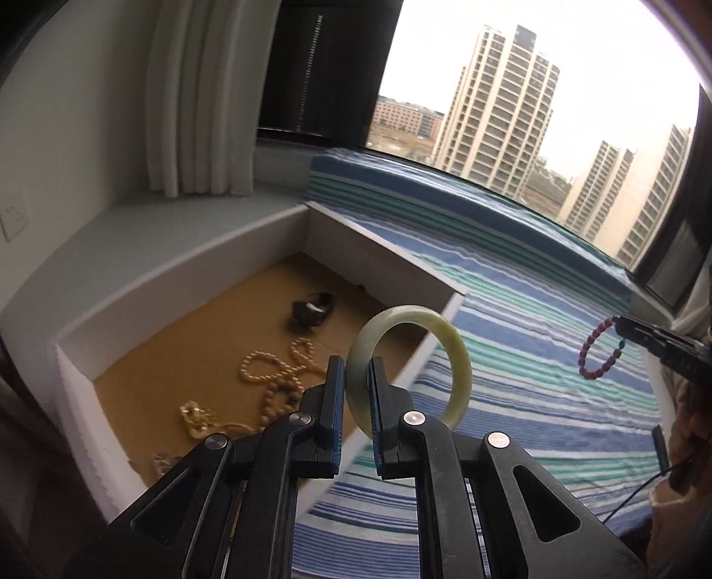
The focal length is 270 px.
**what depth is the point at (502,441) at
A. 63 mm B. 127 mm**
A.

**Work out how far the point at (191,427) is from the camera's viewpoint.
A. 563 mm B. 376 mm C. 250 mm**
C.

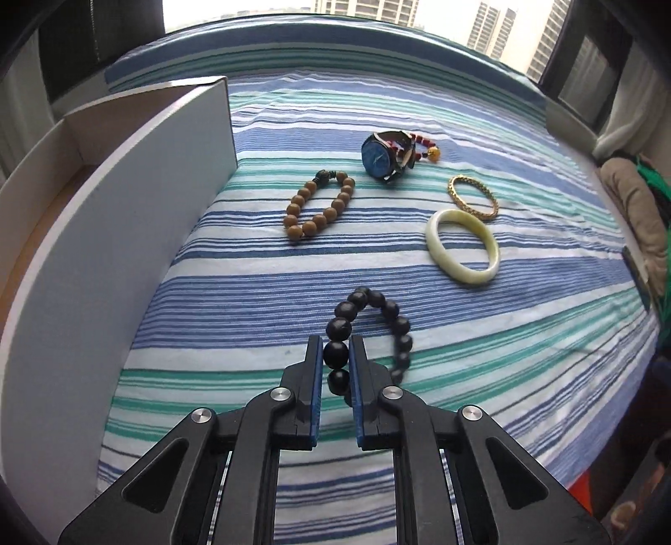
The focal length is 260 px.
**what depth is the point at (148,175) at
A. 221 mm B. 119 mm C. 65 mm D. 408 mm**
B.

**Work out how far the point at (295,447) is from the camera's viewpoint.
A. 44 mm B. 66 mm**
B.

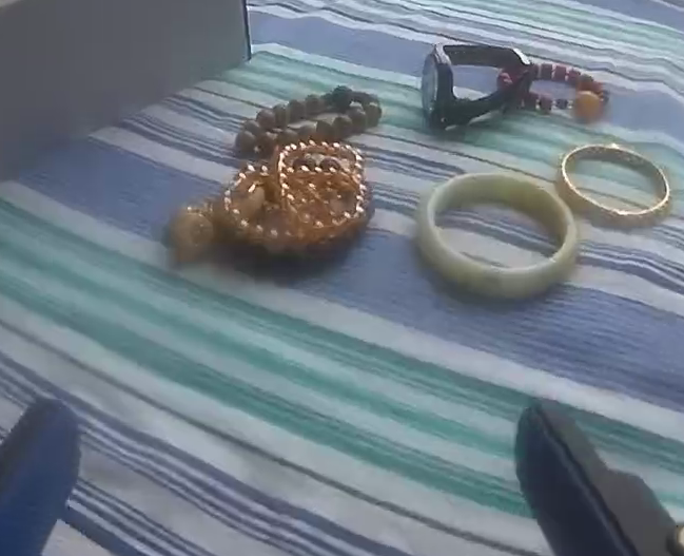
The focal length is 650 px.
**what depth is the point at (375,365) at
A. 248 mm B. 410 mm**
A.

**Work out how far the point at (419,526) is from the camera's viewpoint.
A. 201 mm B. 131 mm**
A.

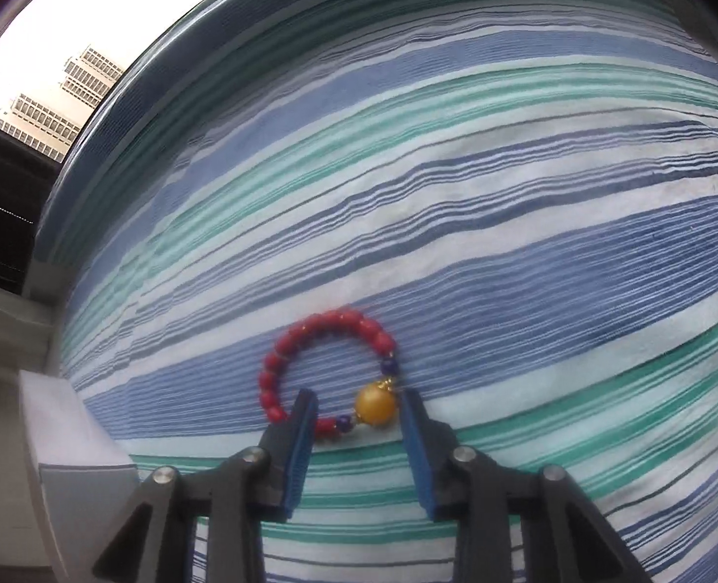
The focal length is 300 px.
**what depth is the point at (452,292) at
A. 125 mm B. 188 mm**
A.

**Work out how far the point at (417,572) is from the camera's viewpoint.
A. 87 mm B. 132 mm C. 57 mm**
A.

